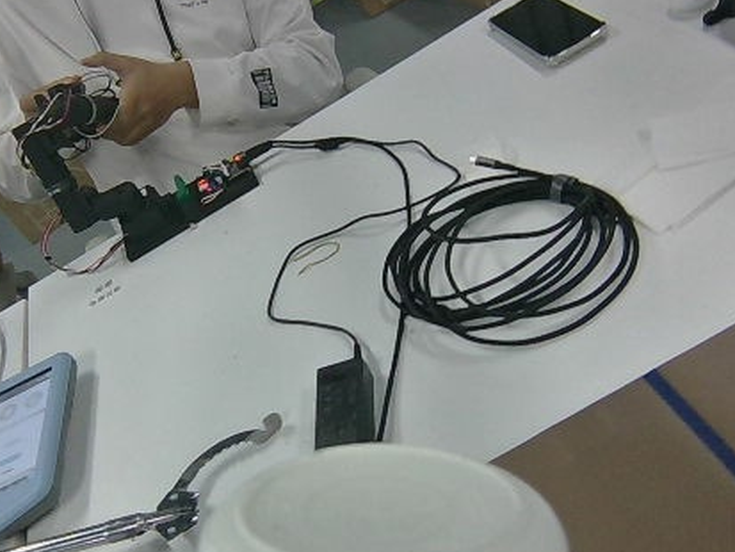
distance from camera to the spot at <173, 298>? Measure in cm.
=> I'd estimate 95.7 cm.
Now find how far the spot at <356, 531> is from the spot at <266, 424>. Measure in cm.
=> About 63.3 cm.
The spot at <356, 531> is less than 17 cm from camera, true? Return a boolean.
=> true
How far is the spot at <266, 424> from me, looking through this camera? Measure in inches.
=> 29.0 in, roughly.
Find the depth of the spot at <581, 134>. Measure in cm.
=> Depth: 86.3 cm.
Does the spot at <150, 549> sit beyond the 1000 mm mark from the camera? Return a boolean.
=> false
